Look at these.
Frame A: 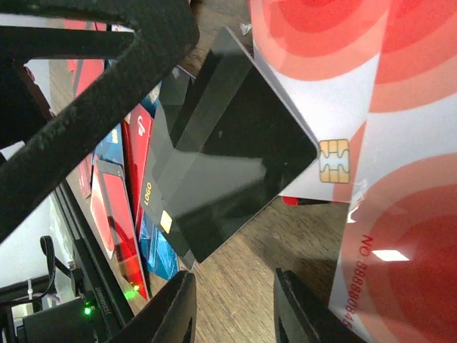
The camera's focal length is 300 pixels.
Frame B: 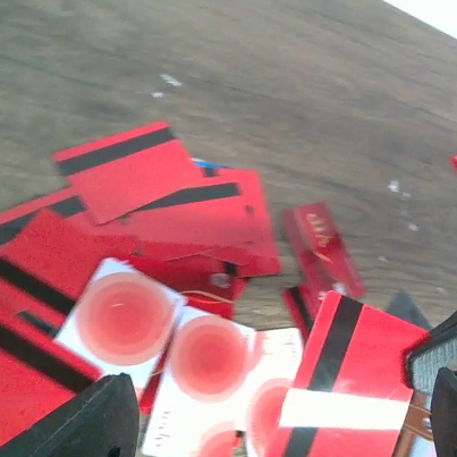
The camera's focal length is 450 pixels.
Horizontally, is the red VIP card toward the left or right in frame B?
Right

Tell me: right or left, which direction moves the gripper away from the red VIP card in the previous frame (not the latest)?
Right

